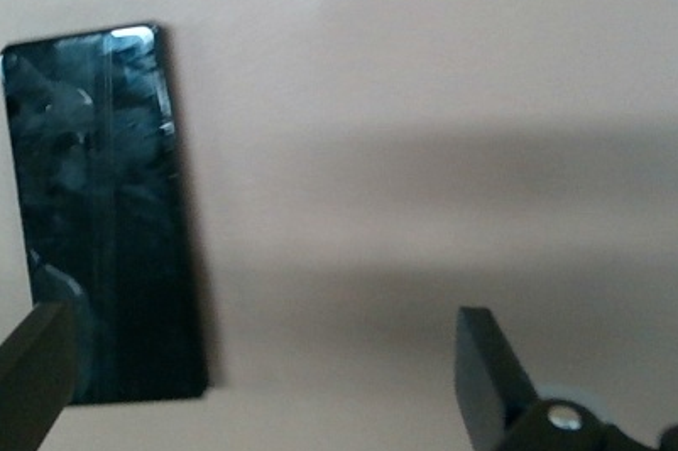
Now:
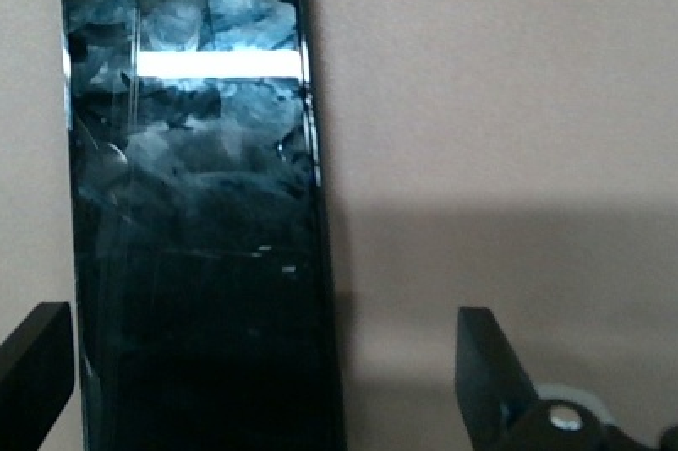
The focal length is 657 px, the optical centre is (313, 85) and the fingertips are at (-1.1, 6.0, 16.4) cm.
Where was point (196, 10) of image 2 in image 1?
[91, 78]
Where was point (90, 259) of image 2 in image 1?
[35, 244]
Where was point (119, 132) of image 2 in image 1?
[46, 160]
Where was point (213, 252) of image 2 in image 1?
[113, 235]
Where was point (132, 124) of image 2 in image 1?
[55, 154]
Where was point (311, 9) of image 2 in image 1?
[171, 68]
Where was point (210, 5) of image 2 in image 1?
[100, 75]
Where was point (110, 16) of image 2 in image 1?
[34, 84]
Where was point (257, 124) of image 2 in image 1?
[135, 152]
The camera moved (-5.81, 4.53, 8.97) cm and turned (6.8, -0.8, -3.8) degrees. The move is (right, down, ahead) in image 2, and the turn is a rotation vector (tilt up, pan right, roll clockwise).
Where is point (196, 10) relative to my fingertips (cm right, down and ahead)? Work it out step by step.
Same point in image 1: (91, 78)
Lens distortion: small
With the camera's turn undone = (91, 78) rotated by (-6.8, 0.8, 3.8) degrees = (99, 142)
Parallax in y = 142 − 10 = 132 px
Pixels from centre = 142 − 85 = 57 px
Depth = (focal length × move down − pixels from centre × move ahead) / parallax = (657 × 4.53 − 57 × 8.97) / 132 = (2976.21 − 511.29) / 132 = 2464.92 / 132 = 18.7 cm
Right of the camera = (x − centre x) × depth / focal length = (196 − 313) × 18.7 / 657 = -3.3 cm
Down from the camera = (y − centre y) × depth / focal length = (10 − 85) × 18.7 / 657 = -2.1 cm
From the fingertips = (right, down, depth) − fingertips = (-3.3, -2.1, 18.7) − (-1.1, 6.0, 16.4) = (-2.2, -8.1, 2.3) cm
Would closing now pinch that exact spot? no
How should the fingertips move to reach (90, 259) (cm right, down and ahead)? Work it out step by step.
Same point in image 1: (35, 244)
Lens distortion: small
With the camera's turn undone = (35, 244) rotated by (-6.8, 0.8, 3.8) degrees = (23, 309)
Parallax in x = 23 − 90 = -67 px
Pixels from centre = 23 − 313 = -290 px
Depth = (focal length × move right − pixels from centre × move ahead) / parallax = (657 × (-5.81) − (-290) × 8.97) / (-67) = (-3817.17 − (-2601.3)) / (-67) = -1215.87 / (-67) = 18.1 cm
Right of the camera = (x − centre x) × depth / focal length = (90 − 313) × 18.1 / 657 = -6.1 cm
Down from the camera = (y − centre y) × depth / focal length = (259 − 85) × 18.1 / 657 = 4.8 cm
From the fingertips = (right, down, depth) − fingertips = (-6.1, 4.8, 18.1) − (-1.1, 6.0, 16.4) = (-5.0, -1.2, 1.7) cm
Would closing now pinch that exact spot? no
